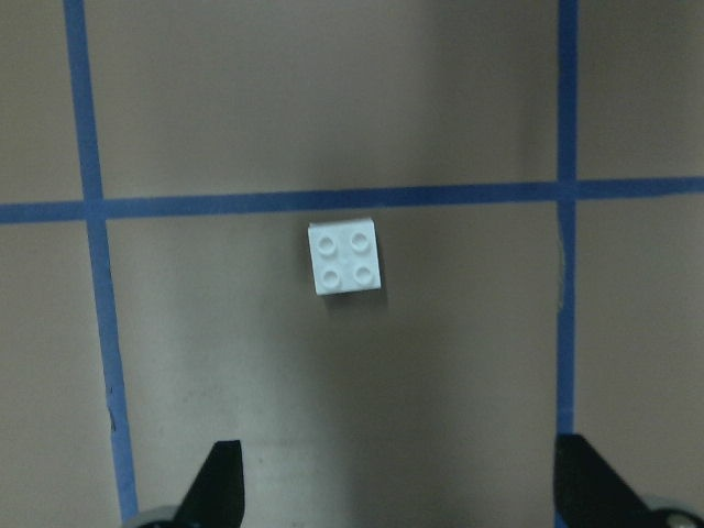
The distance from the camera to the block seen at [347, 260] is 24 cm.
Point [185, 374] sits 27 cm from the camera.
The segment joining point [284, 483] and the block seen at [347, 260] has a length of 13 cm.
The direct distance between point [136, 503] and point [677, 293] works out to 31 cm.
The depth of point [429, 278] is 27 cm.
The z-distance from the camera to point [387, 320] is 27 cm.
